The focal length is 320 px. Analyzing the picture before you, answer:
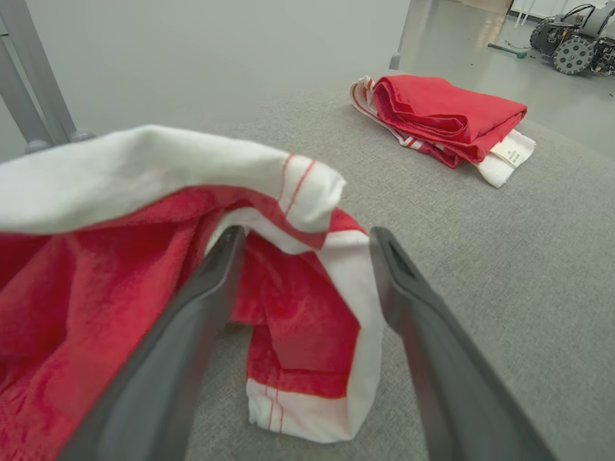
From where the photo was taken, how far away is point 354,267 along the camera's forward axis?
0.115 metres

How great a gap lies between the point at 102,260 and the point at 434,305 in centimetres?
9.5

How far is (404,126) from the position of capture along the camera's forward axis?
32.3cm

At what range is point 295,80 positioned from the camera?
784mm

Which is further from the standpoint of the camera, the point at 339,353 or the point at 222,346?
the point at 222,346

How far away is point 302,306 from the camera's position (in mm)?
125

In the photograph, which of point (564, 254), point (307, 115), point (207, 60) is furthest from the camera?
point (207, 60)

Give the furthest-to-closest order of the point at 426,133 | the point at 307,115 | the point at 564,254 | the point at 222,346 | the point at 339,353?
the point at 307,115 → the point at 426,133 → the point at 564,254 → the point at 222,346 → the point at 339,353

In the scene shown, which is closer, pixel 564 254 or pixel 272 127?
pixel 564 254

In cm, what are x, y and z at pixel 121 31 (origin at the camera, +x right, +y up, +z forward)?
(-30.5, 32.8, 48.3)

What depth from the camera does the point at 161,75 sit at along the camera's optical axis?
56.7cm

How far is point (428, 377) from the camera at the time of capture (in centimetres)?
6.7

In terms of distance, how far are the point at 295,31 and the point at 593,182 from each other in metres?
0.643

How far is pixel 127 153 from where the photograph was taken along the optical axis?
7.7 centimetres

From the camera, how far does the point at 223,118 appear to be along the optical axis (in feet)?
1.116

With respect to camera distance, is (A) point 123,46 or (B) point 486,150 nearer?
(B) point 486,150

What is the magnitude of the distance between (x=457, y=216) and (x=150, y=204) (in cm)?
24.1

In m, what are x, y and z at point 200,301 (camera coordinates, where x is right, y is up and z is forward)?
(-0.026, -0.017, 0.075)

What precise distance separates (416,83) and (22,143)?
0.614 m

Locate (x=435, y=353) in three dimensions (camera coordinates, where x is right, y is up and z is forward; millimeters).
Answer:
(27, -26, 68)

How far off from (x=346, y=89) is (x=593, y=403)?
0.405m

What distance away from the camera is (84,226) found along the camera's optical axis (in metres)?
0.080

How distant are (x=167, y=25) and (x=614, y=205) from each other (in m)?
0.681
